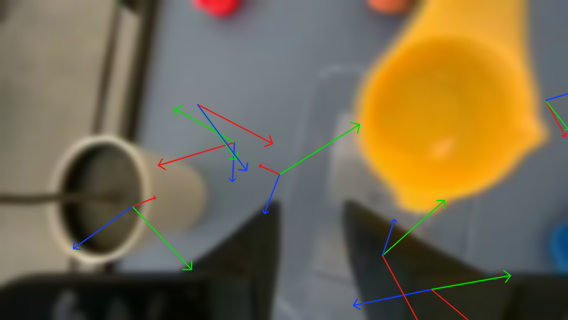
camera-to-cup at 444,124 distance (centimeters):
12.5
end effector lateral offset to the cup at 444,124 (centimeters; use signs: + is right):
+5.9
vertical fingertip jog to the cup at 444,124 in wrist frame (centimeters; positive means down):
-2.8
